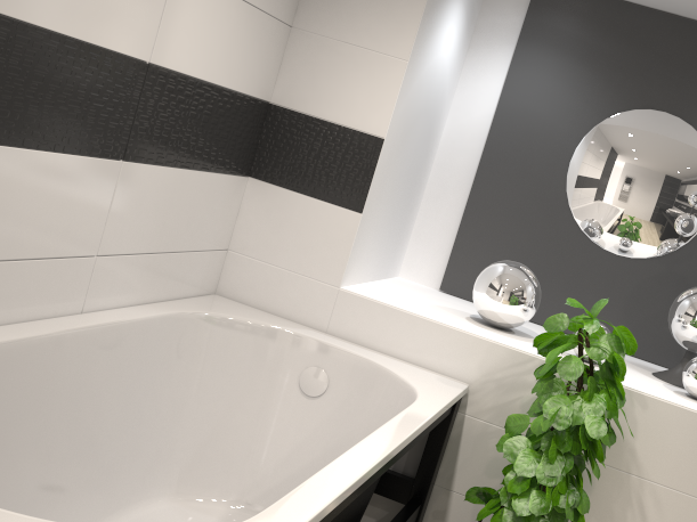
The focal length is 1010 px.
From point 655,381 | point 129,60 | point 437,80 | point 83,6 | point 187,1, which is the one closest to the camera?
point 83,6

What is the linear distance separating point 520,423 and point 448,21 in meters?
1.60

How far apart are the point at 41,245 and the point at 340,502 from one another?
1.09 metres

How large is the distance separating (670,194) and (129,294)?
7.20 feet

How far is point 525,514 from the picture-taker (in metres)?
3.07

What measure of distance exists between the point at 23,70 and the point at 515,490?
185 cm

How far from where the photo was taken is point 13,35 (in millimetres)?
2307

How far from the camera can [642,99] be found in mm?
4112

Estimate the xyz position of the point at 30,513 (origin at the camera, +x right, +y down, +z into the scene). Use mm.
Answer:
(-836, 668, 2737)

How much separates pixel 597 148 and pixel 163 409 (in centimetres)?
205

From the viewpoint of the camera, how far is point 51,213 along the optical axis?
2.66 m

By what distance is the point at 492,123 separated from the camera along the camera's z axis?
14.1ft

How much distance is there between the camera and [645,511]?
3366 millimetres

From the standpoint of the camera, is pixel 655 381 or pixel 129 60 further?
pixel 655 381

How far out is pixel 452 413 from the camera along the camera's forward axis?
3.44 m

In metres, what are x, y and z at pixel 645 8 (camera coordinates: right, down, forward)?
(1.22, -1.04, 4.10)

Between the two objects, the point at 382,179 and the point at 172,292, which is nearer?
the point at 172,292

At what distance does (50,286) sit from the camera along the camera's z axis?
9.06 ft

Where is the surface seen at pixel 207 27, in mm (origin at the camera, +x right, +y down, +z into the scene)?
(-420, -698, 3108)

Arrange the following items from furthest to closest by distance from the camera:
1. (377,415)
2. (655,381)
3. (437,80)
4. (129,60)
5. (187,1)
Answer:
(437,80) > (655,381) > (377,415) > (187,1) > (129,60)

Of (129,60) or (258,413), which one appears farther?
(258,413)

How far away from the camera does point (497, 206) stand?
4.31 metres

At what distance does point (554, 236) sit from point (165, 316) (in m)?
1.77
